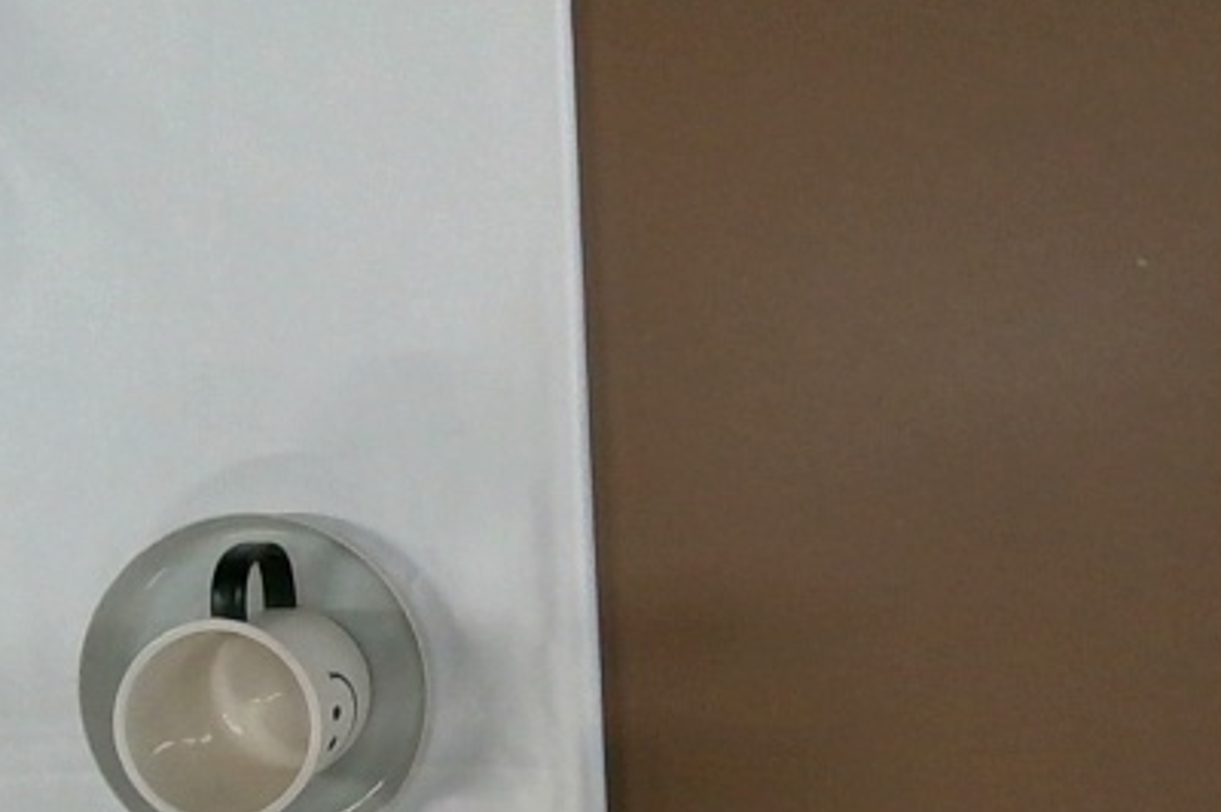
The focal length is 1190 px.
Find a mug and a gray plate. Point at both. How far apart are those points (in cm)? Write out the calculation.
Mug: at (242, 706), depth ~ 58.0 cm
Gray plate: at (160, 587), depth ~ 62.2 cm
Difference across the image ~ 8.3 cm
Depth difference = 62.2 - 58.0 = 4.2 cm
Total distance = sqrt(difference across the image**2 + depth difference**2) = sqrt(8.3**2 + 4.2**2) = 9.3 cm
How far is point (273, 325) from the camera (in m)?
0.617
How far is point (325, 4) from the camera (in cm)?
60.8
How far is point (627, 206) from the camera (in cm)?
60.5
